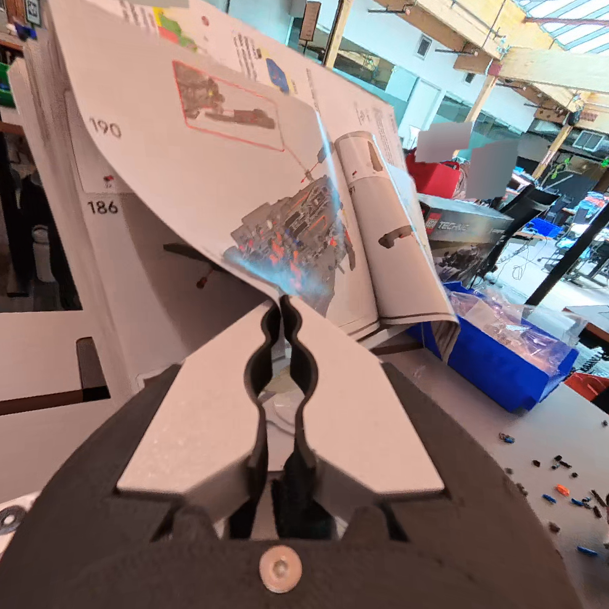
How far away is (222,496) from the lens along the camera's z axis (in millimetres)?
64

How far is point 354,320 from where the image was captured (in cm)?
29.3

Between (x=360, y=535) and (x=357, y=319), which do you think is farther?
(x=357, y=319)

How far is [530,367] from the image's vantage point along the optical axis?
1.934ft

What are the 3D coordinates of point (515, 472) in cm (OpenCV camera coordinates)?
(30.7, 25.0, 49.8)

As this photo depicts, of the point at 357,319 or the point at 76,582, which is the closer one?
the point at 76,582

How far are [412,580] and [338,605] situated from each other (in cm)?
1.1

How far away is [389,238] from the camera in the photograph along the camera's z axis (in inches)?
12.98

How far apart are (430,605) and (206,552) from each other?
0.032 m

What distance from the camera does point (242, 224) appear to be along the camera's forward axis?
0.212 metres

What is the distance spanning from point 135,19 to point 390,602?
31.0 centimetres

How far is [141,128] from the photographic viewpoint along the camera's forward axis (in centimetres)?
17.5

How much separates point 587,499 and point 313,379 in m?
0.628

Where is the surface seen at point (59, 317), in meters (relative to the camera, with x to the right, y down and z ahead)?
(-0.345, 0.020, 0.453)

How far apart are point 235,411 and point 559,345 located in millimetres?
818

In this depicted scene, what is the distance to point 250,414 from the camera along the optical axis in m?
0.076

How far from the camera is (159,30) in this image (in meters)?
0.239

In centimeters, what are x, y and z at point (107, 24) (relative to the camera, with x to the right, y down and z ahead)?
(-9.7, -13.4, 17.1)

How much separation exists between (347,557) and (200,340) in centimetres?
15.8

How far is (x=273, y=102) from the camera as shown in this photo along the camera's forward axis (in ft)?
0.838
